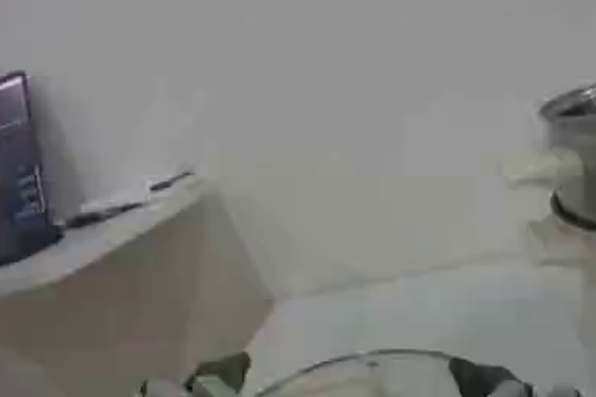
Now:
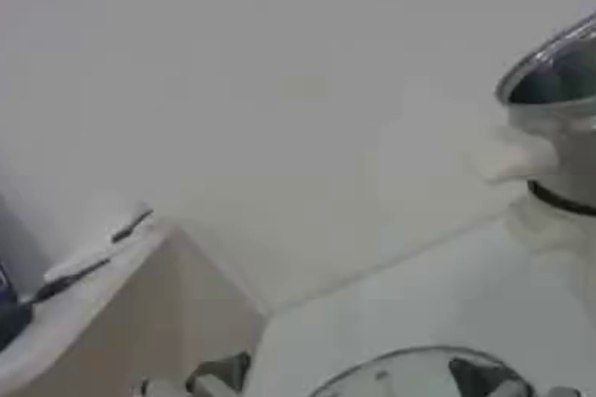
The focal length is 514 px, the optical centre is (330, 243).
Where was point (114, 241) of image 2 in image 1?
[151, 190]
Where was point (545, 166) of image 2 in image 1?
[569, 176]
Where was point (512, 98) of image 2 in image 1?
[553, 116]
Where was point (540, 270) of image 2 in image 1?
[550, 305]
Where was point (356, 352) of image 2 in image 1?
[352, 343]
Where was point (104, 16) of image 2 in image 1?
out of view
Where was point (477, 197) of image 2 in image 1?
[504, 229]
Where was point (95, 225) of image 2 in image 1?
[136, 174]
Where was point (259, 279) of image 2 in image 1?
[278, 261]
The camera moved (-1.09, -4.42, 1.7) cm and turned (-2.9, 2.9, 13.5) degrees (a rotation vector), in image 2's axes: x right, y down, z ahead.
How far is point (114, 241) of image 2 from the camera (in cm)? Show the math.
Same point in image 1: (151, 190)
Lens distortion: small
With the camera's turn undone = (151, 190) rotated by (2.9, -2.9, -13.5) degrees = (110, 210)
Disparity in y = 210 - 241 = -31 px
Pixels from centre = 210 - 243 = -33 px
Depth = (focal length · move down - pixels from centre · move ahead) / disparity = (514 · (-4.42) - (-33) · 1.7) / (-31) = (-2271.88 - (-56.1)) / (-31) = -2215.78 / (-31) = 71.5 cm
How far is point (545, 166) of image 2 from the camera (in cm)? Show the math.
Same point in image 1: (569, 176)
Lens distortion: small
With the camera's turn undone = (569, 176) rotated by (2.9, -2.9, -13.5) degrees = (516, 101)
Disparity in y = 101 - 166 = -65 px
Pixels from centre = 101 - 243 = -142 px
Depth = (focal length · move down - pixels from centre · move ahead) / disparity = (514 · (-4.42) - (-142) · 1.7) / (-65) = (-2271.88 - (-241.4)) / (-65) = -2030.48 / (-65) = 31.2 cm
